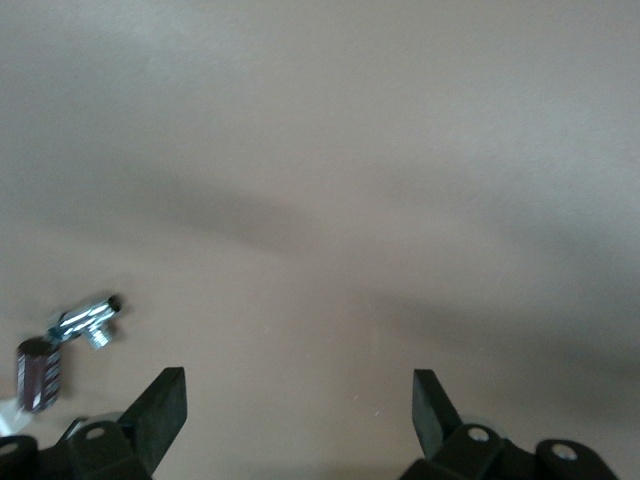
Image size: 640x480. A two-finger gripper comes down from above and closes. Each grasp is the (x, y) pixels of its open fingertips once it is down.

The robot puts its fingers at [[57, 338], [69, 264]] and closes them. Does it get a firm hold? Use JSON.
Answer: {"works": false, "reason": "slips"}

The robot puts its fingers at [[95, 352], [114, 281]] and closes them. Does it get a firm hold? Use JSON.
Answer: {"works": true}

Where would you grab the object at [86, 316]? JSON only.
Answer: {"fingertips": [[70, 294], [122, 345]]}

